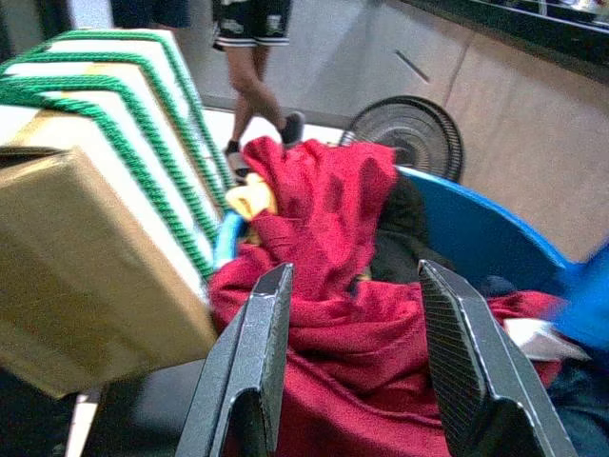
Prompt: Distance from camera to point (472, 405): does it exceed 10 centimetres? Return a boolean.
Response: false

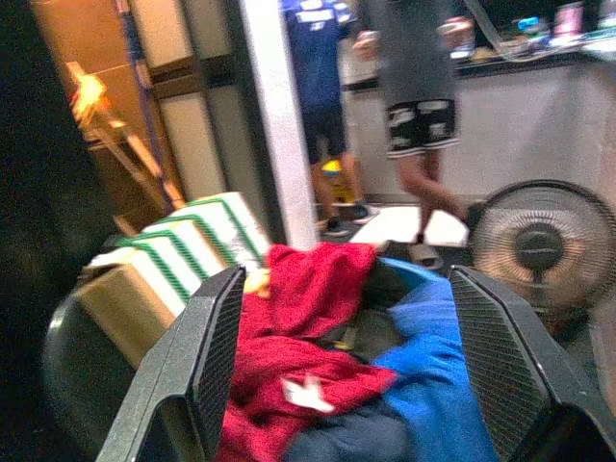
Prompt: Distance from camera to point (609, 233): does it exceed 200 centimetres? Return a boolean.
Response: false

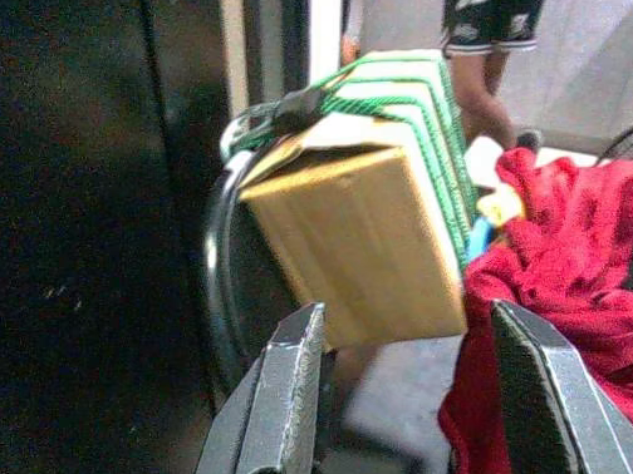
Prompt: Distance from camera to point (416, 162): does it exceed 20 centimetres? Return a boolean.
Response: true

